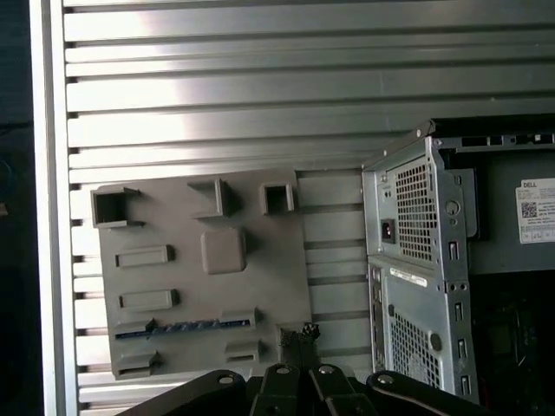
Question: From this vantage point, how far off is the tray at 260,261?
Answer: Approximately 37.1 cm.

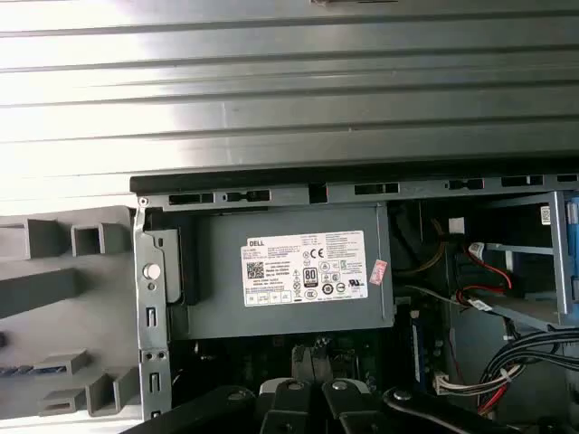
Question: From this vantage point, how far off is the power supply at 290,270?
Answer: Approximately 22.4 cm.

